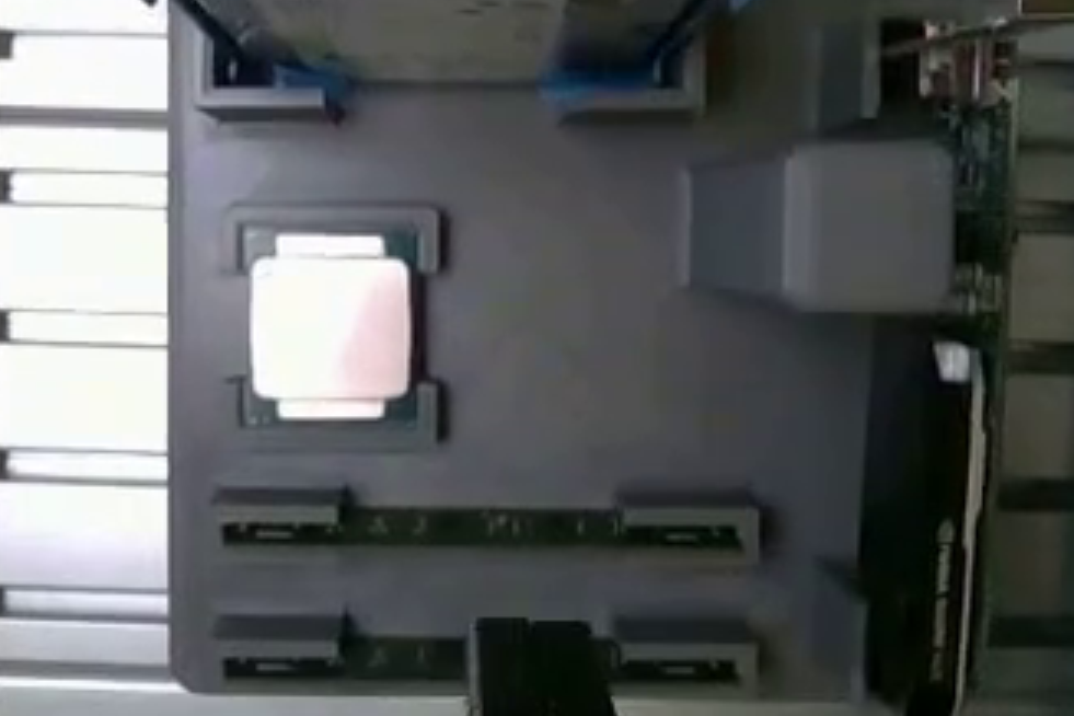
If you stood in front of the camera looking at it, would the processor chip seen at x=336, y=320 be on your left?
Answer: no
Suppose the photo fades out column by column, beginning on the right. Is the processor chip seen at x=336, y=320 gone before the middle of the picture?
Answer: no
